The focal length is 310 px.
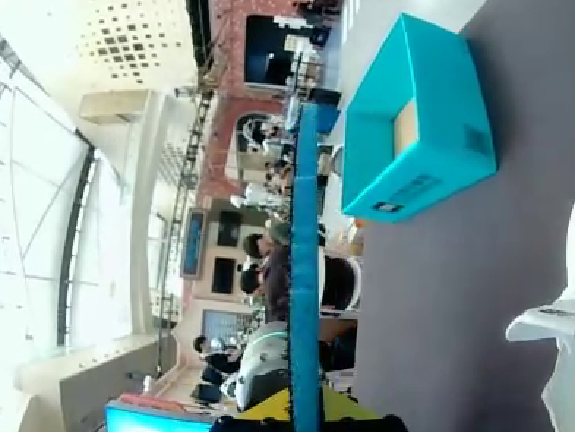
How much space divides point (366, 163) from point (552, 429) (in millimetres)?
660

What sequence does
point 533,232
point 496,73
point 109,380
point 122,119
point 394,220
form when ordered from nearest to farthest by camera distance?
1. point 533,232
2. point 496,73
3. point 394,220
4. point 109,380
5. point 122,119

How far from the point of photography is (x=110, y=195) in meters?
7.494

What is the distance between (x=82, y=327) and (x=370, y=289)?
907.7 centimetres

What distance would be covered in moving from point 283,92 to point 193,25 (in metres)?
2.829

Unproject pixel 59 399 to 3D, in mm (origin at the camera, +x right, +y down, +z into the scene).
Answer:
(-5331, 3709, 4593)

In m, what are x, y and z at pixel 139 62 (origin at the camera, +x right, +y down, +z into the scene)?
(-3.727, -4.064, 6.506)

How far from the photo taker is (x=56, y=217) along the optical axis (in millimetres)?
6585

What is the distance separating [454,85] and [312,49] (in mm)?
6925

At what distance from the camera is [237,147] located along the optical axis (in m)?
7.181

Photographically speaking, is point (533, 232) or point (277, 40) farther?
point (277, 40)

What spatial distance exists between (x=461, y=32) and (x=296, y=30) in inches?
274.40

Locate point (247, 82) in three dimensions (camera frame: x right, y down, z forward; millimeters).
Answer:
(-1029, -3435, 7331)

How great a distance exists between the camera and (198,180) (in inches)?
293.08

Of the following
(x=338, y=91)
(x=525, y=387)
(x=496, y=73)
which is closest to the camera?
(x=525, y=387)

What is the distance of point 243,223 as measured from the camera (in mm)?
7244

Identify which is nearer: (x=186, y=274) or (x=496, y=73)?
(x=496, y=73)

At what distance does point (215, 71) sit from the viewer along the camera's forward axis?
6.988m

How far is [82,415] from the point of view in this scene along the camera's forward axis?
502.4cm

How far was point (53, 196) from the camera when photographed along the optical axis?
646.1 centimetres

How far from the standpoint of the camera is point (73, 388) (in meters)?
5.126

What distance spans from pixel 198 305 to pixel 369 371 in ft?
23.076
